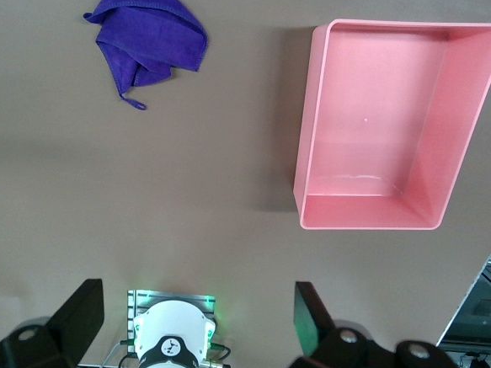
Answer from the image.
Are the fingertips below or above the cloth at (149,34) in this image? In the image, the fingertips are below the cloth at (149,34).
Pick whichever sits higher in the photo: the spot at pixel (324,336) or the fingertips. In the photo, the fingertips appear higher than the spot at pixel (324,336).
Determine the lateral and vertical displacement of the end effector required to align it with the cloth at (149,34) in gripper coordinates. The gripper should go 0.095 m to the left and 0.219 m up.
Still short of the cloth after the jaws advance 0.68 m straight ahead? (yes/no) no
